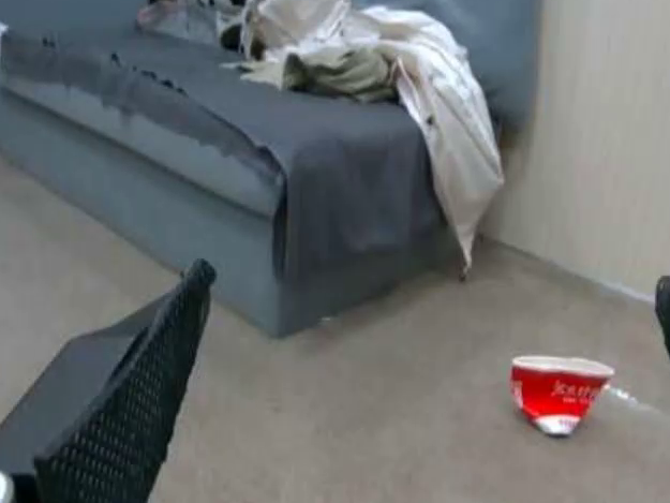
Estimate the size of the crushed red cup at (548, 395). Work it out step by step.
Real size ~ 12.4 cm
Endpoints: (514, 393), (596, 399)
Size in pixels = sqrt((596 - 514)**2 + (399 - 393)**2) = 82 px
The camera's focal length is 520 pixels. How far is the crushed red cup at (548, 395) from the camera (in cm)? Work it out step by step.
Depth = focal length * real size / size in pixels = 520 * 12.4 / 82 = 78.6 cm
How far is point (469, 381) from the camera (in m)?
0.88
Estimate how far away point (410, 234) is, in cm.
103.5
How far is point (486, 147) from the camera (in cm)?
109.9
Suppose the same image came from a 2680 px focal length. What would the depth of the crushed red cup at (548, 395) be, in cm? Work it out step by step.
Depth = focal length * real size / size in pixels = 2680 * 12.4 / 82 = 405.3 cm
